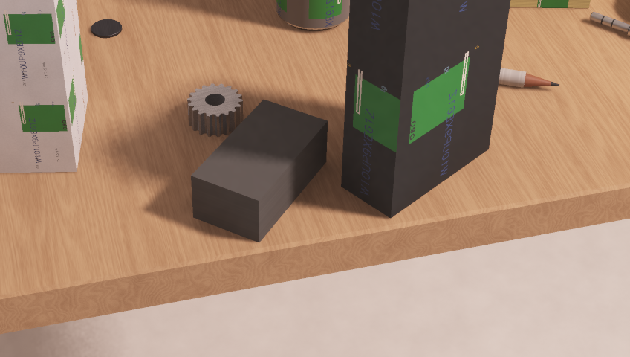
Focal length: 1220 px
How far apart, point to point, are the gear at (215, 109) and the block at (259, 170) (cm)? Reply in plain English.
About 8.2 cm, straight-line.
How far apart, point to point, are the spot at pixel (94, 74) and the coin at (106, 28) (cm)? Reply in plain English.
About 5.1 cm, straight-line.
How far apart, point to point, are the spot at pixel (313, 65) and the spot at pixel (523, 152) (cm)? Reply in plain English.
About 15.6 cm, straight-line.
How far apart, point to point, are the spot at pixel (41, 13) and the spot at pixel (226, 115) (cm)? Reply in plain English.
About 13.9 cm, straight-line.
